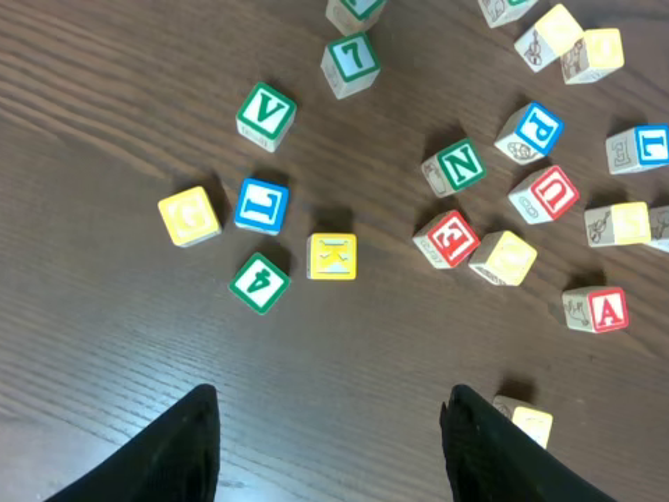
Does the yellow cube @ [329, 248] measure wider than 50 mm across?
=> No
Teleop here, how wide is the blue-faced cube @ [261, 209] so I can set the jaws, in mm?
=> 31
